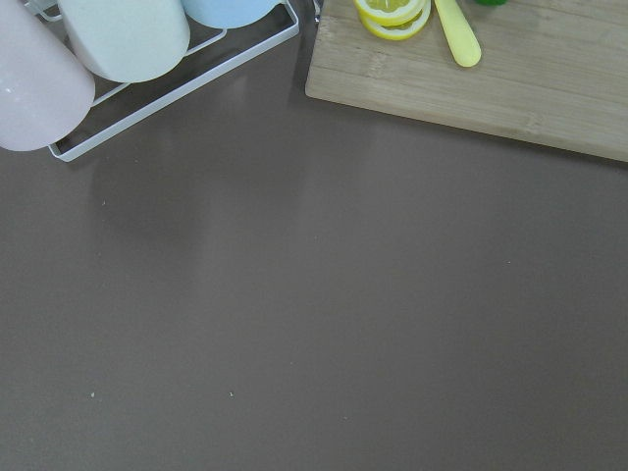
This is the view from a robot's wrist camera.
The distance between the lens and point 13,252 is 373 mm.
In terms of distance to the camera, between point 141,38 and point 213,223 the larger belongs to point 213,223.
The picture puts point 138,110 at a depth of 379 mm.
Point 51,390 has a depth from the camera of 363 mm.
